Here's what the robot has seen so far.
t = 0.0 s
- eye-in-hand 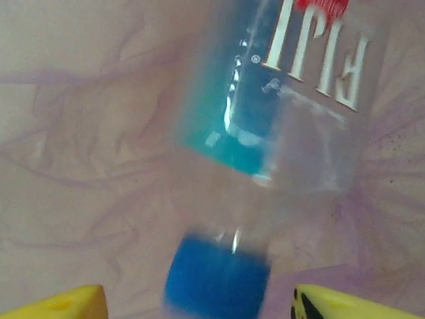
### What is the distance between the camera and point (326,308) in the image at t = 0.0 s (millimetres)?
77 mm

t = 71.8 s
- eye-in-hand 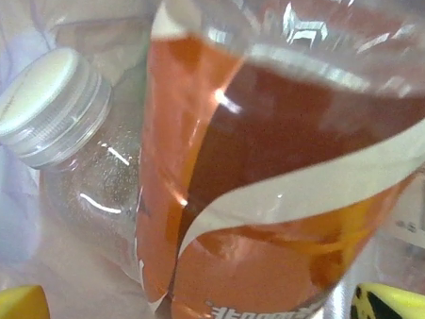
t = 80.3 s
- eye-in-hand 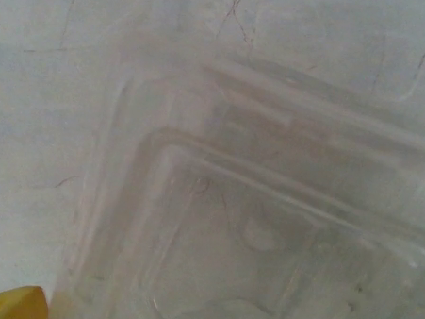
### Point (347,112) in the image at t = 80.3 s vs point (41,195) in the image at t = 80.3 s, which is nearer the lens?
point (347,112) in the image at t = 80.3 s

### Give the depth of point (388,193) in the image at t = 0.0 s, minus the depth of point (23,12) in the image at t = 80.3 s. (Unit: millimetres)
189 mm

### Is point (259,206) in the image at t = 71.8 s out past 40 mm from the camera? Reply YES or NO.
YES

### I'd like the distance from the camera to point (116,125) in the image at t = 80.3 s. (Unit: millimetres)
110 mm

